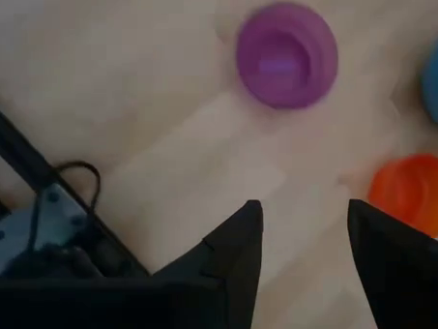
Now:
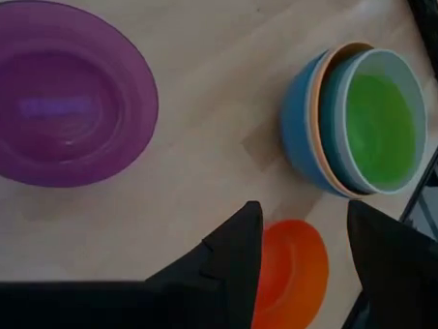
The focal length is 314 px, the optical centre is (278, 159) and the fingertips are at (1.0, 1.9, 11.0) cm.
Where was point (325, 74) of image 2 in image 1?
out of view
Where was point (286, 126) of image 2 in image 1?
[426, 85]
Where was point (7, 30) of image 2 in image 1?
[265, 23]
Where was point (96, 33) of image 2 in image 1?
[304, 20]
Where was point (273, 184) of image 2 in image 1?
[413, 130]
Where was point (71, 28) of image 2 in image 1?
[292, 18]
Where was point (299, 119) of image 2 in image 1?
out of view
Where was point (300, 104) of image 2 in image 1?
out of view
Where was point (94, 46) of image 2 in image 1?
[301, 28]
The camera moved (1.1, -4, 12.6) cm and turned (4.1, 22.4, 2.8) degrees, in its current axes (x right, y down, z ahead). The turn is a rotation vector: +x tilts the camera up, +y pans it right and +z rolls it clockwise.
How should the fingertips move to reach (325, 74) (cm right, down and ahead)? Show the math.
In image 1: out of view, so can't triangulate
Estimated depth ≈ 31.2 cm
Right of the camera = (x − centre x) × depth ÷ focal length = (325 − 278) × 31.2 ÷ 314 = 4.7 cm
Down from the camera = (y − centre y) × depth ÷ focal length = (74 − 159) × 31.2 ÷ 314 = -8.4 cm
From the fingertips = (right, down, depth) − fingertips = (4.7, -8.4, 31.2) − (1.0, 1.9, 11.0) = (3.7, -10.3, 20.2) cm
Between the fingers? no
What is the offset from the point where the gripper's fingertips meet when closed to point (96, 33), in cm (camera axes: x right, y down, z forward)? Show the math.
In image 1: (304, 20)
Lens distortion: small
Corrected for the turn = (304, 20) rotated by (-4.1, -22.4, -2.8) degrees = (172, 42)
Parallax in x = 172 − 96 = 76 px
Pixels from centre = 172 − 278 = -106 px
Depth = (focal length × move right − pixels from centre × move ahead) ÷ parallax = (314 × 1.1 − (-106) × 12.6) ÷ 76 = (345.4 − (-1335.6)) ÷ 76 = 1681 ÷ 76 = 22.1 cm
Right of the camera ≈ -13.0 cm
Down from the camera ≈ -9.0 cm
From the fingertips = (right, down, depth) − fingertips = (-13.0, -9.0, 22.1) − (1.0, 1.9, 11.0) = (-14.0, -10.9, 11.1) cm
Between the fingers? no
